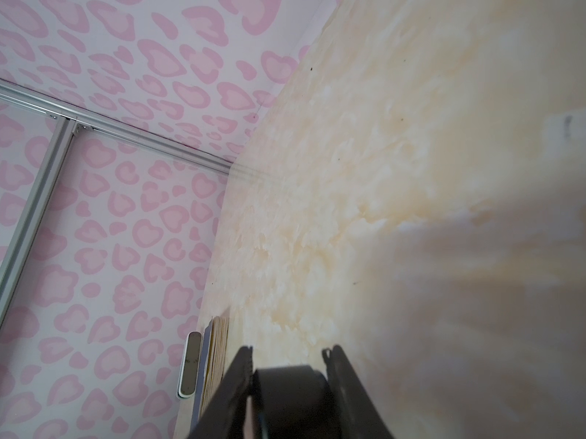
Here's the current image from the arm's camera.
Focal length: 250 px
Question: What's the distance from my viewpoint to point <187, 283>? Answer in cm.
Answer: ~68.0 cm.

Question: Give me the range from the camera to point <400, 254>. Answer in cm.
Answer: ~11.8 cm.

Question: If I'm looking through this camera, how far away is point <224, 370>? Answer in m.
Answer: ~0.318 m.

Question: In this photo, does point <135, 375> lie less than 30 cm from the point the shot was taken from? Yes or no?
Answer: No.

